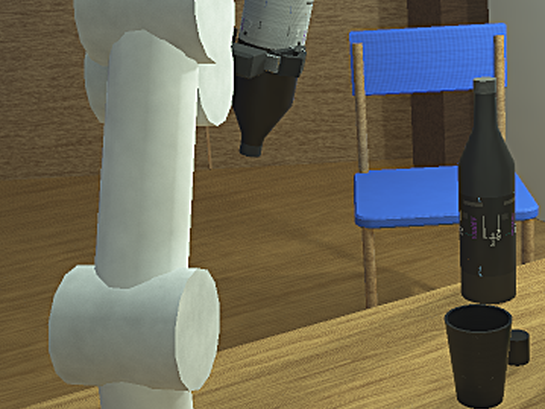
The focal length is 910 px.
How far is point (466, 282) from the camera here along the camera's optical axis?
1.231 meters

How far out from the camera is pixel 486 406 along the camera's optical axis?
970 millimetres

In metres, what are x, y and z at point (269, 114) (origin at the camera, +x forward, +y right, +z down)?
(1.196, -0.004, -0.118)

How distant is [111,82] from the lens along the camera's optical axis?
0.826 metres

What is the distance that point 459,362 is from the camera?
0.962 m

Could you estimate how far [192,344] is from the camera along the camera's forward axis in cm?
79.9

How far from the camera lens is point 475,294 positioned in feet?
4.015

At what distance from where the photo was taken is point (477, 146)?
3.847ft

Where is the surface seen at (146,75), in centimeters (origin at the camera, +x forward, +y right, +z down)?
(80.9, -11.1, -11.4)

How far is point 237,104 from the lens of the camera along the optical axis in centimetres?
119.8
